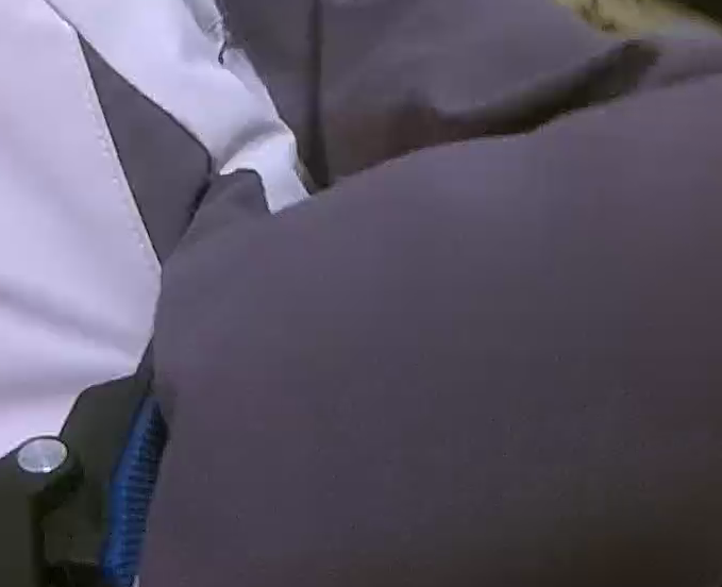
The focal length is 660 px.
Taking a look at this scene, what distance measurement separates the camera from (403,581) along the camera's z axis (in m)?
0.061

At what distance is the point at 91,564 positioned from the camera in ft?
0.200

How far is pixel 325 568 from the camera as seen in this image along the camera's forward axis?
64mm

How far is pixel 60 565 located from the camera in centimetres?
6.1

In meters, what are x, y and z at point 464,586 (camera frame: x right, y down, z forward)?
(0.010, 0.029, 0.060)

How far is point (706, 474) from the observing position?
60 mm

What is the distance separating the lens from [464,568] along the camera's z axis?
61mm

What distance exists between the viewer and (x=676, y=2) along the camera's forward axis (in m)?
0.417

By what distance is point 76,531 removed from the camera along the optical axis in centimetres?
6.5

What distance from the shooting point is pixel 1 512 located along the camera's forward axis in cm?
6.4
